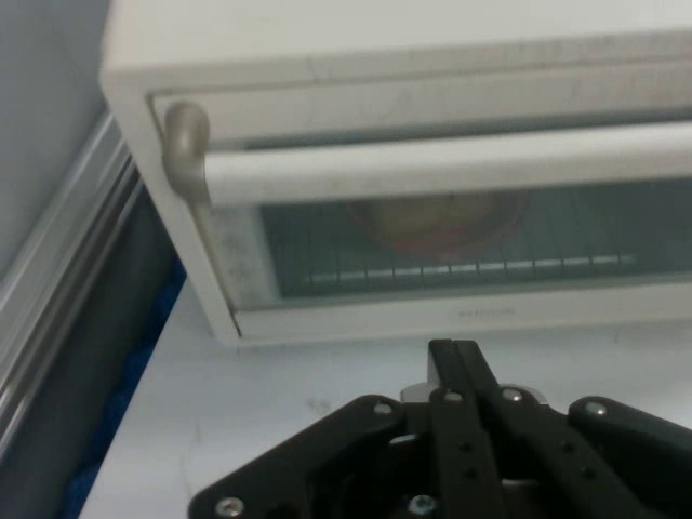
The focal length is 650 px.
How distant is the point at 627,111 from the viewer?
33.2cm

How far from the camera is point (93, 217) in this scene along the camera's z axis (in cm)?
73.1

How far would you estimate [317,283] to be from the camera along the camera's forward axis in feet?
1.607

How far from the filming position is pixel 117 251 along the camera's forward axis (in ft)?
2.565

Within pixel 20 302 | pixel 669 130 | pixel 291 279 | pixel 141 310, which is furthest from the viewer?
pixel 141 310

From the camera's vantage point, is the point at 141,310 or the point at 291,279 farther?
the point at 141,310

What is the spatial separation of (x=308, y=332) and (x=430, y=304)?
10.0 centimetres

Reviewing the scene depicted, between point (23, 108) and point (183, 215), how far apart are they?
40.7 cm

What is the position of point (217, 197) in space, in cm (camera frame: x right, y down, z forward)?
(-5.8, -2.8, 29.5)

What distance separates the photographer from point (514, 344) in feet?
1.780

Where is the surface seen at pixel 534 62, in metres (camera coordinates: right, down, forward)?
(0.088, -0.092, 0.308)

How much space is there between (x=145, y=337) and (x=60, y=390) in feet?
0.491

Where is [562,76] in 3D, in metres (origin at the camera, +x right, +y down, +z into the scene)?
(0.103, -0.087, 0.314)

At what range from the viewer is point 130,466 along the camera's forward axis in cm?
50.7

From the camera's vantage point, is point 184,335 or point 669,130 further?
point 184,335

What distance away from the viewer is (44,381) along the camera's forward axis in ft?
2.192

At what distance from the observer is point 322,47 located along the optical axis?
0.303 meters

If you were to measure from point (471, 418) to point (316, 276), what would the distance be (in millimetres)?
364

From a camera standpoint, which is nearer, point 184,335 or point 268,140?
point 268,140

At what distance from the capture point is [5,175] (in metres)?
0.673

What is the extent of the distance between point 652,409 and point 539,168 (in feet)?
0.960

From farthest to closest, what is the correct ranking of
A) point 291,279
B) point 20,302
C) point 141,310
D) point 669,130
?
1. point 141,310
2. point 20,302
3. point 291,279
4. point 669,130

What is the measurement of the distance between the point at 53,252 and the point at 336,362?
1.156ft
